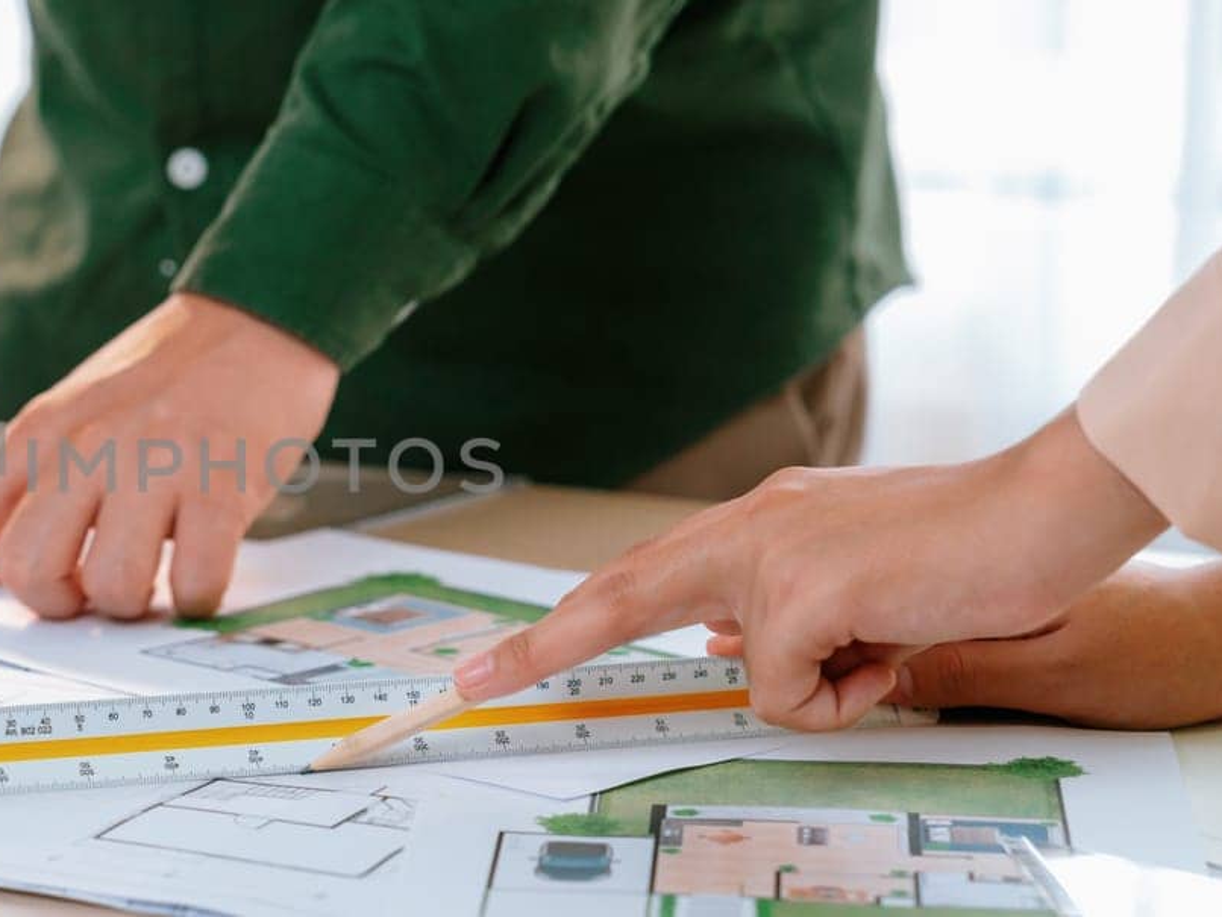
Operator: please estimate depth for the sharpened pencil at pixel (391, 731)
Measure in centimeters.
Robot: 92cm
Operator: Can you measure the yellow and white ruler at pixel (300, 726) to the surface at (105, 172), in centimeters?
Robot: 48cm
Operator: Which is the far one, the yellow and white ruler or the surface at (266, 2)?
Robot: the surface at (266, 2)
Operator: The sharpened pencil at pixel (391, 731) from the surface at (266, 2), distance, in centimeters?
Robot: 45cm
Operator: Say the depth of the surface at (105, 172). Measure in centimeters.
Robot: 137cm
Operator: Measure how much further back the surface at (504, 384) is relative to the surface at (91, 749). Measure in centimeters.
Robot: 44cm
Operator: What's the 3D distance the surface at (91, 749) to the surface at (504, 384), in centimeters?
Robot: 48cm
